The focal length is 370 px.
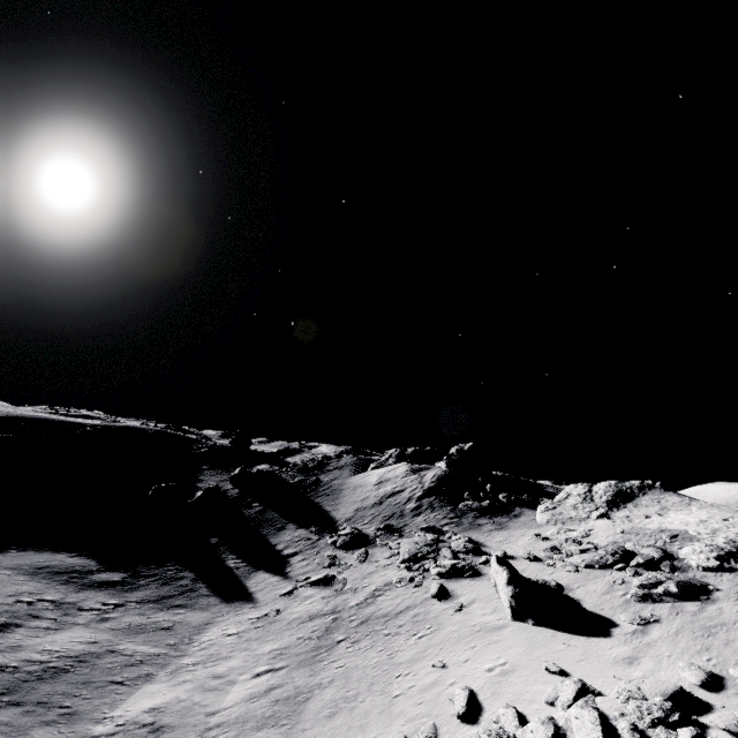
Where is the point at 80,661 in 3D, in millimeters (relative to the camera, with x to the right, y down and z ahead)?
(-12238, 12384, 15633)

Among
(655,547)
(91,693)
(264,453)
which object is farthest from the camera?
(264,453)

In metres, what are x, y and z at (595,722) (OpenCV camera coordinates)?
(5.82, 9.08, 9.48)

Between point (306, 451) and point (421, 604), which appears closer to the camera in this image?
point (421, 604)

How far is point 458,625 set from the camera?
16656mm

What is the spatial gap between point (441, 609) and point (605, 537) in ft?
36.5

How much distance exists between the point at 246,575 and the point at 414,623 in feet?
43.5

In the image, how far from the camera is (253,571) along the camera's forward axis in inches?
1027

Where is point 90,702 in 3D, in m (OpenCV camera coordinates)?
(-10.25, 12.28, 13.58)

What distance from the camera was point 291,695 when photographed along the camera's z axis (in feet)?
45.8

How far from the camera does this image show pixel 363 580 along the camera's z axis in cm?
2281

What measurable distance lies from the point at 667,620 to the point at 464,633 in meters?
7.54

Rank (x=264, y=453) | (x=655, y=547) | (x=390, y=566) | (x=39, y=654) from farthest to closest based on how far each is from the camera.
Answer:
(x=264, y=453) > (x=390, y=566) > (x=655, y=547) > (x=39, y=654)

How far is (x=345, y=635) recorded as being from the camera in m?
17.8

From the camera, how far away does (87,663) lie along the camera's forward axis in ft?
51.1

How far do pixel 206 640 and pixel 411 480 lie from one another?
2256 cm

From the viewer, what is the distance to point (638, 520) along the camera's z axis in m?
23.9

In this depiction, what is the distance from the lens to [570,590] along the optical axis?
1711 centimetres

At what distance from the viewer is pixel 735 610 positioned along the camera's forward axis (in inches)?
522

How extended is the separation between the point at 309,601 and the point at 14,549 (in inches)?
837

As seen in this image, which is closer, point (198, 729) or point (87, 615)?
point (198, 729)

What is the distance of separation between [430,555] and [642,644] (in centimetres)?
1279

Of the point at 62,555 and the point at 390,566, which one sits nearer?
the point at 390,566
